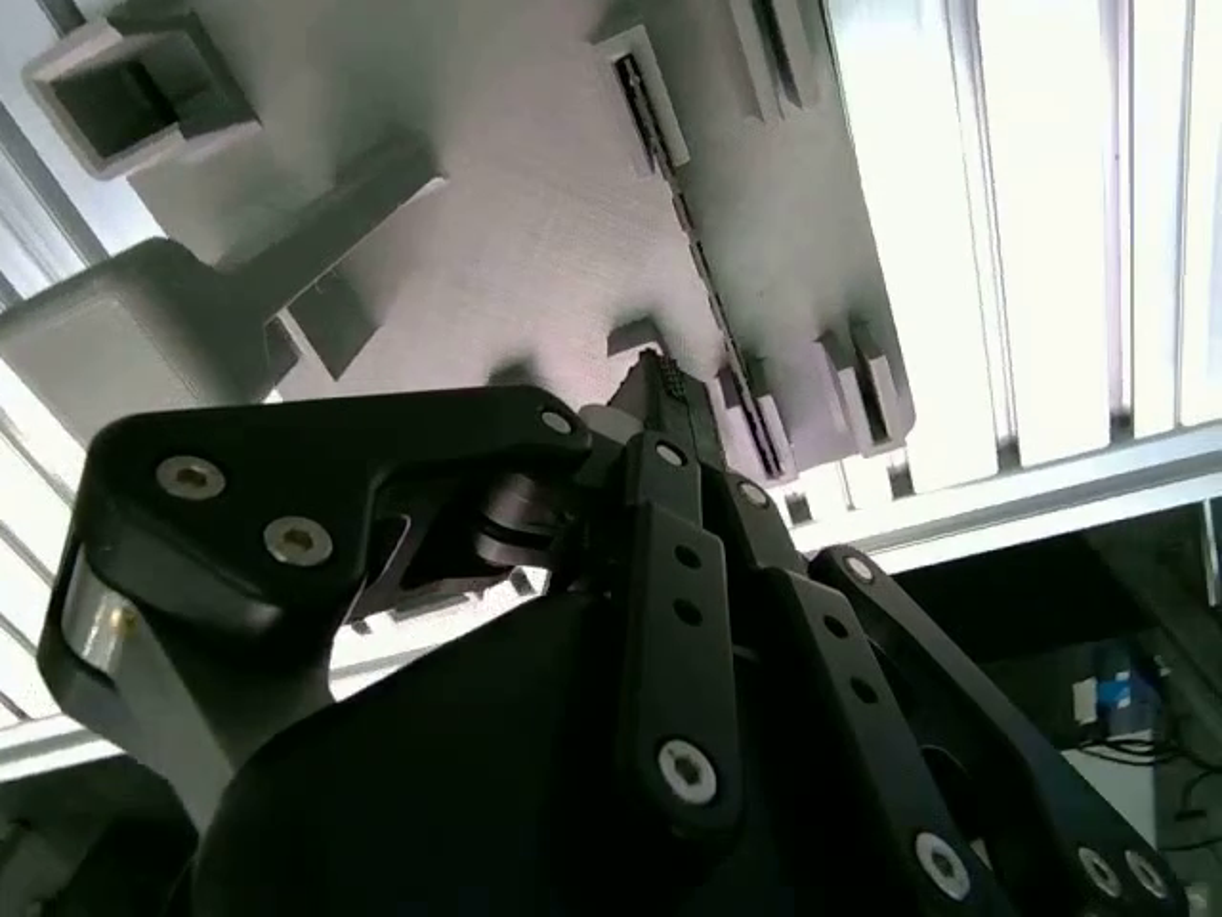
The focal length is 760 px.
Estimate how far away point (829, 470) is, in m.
0.29
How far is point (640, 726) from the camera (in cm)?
6.7
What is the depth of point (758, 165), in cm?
22.2
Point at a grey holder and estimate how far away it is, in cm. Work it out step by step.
Pixel: (138, 90)
Edges: (60, 133), (219, 54)
Size in pixels = √((219 - 60)² + (133 - 54)²) = 178 px
Real size ≈ 4.8 cm
Depth = focal length × real size / size in pixels = 760 × 4.8 / 178 = 20.5 cm
